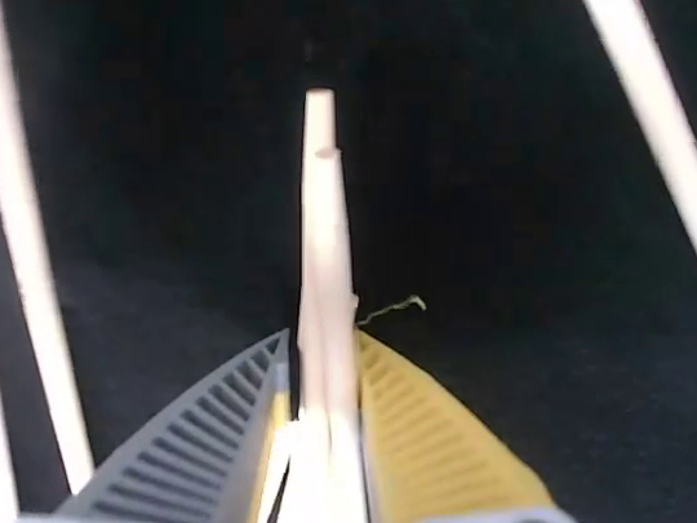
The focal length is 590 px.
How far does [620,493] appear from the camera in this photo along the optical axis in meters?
0.16

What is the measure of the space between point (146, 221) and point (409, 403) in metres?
0.06

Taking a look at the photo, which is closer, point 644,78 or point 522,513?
point 522,513

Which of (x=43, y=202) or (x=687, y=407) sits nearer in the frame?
(x=43, y=202)

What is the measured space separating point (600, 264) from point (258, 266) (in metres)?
0.07

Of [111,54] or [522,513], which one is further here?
[111,54]

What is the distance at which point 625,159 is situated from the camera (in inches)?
4.56

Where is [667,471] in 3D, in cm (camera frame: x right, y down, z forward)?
(8.4, 5.5, 15.7)

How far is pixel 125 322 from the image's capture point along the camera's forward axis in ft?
0.43

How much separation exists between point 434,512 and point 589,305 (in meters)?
0.07

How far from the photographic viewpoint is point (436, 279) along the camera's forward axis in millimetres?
128

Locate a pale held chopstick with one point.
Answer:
(320,216)

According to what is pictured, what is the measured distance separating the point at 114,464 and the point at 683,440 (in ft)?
0.45

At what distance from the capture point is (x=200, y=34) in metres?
0.10

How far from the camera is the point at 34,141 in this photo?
0.11 metres

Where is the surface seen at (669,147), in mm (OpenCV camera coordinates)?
(61, -22, 115)

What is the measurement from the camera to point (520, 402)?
0.474 feet

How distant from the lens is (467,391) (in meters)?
0.14
